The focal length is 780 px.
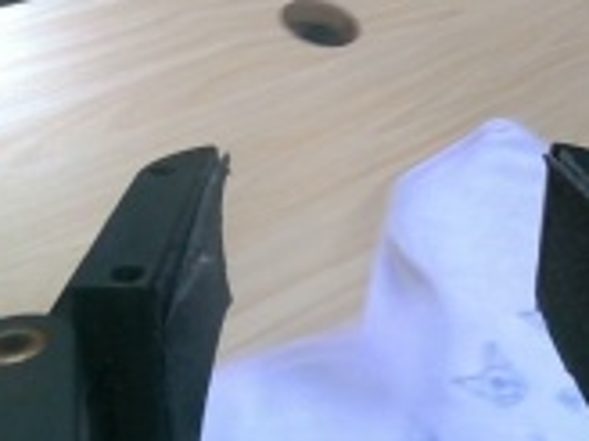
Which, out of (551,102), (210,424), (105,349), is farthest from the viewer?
(551,102)

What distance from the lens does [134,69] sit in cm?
40.8

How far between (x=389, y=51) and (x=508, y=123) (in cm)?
8.3

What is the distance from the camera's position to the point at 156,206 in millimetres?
86

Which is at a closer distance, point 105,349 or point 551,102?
point 105,349

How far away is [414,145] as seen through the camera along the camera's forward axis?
0.413 metres

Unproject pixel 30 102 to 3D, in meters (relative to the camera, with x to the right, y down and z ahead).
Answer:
(-0.128, -0.058, 0.376)

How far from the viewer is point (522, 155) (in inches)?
16.76

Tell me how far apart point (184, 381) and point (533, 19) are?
1.652 feet

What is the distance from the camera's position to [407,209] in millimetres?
381

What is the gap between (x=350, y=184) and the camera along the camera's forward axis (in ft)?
1.260

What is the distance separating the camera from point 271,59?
1.435 ft

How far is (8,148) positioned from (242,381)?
15.3cm

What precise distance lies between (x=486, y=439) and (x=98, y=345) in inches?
10.33

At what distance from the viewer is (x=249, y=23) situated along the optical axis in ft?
1.497

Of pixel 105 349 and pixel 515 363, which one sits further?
pixel 515 363

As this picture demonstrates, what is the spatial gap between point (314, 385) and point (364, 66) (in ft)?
0.700

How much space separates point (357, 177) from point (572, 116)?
15.9 cm

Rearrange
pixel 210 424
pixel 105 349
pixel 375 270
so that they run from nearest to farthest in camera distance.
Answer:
pixel 105 349 → pixel 210 424 → pixel 375 270

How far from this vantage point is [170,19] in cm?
44.2

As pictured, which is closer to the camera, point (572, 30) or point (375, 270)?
point (375, 270)

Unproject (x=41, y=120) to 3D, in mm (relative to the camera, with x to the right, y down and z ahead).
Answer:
(-120, -48, 371)

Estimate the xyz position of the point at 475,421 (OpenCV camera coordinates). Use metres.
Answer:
(0.071, 0.078, 0.312)
